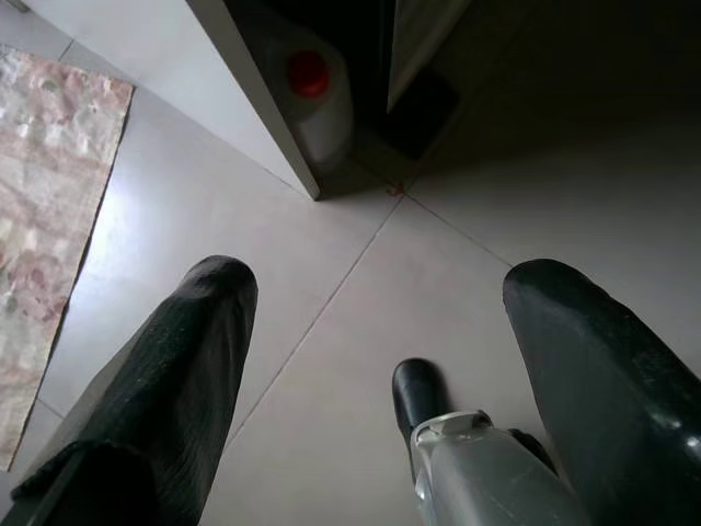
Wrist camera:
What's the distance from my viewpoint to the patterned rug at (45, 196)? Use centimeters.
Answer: about 71.5 centimeters
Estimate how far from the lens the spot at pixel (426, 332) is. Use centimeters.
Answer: about 66.8 centimeters
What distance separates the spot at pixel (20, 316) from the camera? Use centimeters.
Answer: about 70.1 centimeters
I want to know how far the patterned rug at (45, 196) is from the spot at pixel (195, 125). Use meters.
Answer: about 0.270 meters
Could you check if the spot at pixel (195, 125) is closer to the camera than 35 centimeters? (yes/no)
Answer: no
